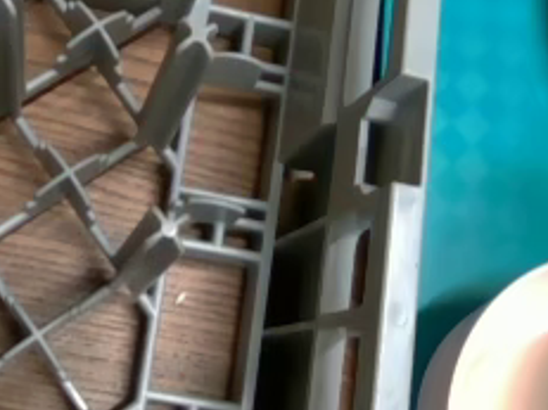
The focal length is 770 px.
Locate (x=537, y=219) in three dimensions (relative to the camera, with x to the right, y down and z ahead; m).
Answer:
(0.103, 0.006, 0.327)

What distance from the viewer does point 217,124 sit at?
0.29 metres

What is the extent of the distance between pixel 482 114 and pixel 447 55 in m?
0.03

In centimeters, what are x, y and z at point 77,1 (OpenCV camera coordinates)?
(-7.3, -7.6, 28.1)

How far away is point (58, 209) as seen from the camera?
0.27 m

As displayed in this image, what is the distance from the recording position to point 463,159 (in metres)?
0.32

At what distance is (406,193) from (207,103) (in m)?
0.12

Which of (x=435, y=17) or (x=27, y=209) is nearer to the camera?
(x=435, y=17)

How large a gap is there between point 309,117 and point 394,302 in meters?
0.09

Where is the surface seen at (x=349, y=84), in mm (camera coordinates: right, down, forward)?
(22, -37, 246)

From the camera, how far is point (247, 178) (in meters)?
0.29

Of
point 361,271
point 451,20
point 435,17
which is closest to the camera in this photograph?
point 435,17

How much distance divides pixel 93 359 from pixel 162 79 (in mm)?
104

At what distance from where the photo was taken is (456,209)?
316mm

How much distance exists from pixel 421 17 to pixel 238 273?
115 mm

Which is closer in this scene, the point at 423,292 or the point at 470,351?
the point at 470,351

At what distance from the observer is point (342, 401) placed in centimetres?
22.4

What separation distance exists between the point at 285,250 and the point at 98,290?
0.221 ft

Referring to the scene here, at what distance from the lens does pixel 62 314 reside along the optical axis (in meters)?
0.25

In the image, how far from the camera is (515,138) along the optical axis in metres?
0.33

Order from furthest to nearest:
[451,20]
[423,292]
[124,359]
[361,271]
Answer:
[451,20]
[423,292]
[124,359]
[361,271]

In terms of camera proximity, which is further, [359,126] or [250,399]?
[250,399]

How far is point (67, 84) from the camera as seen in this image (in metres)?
0.28
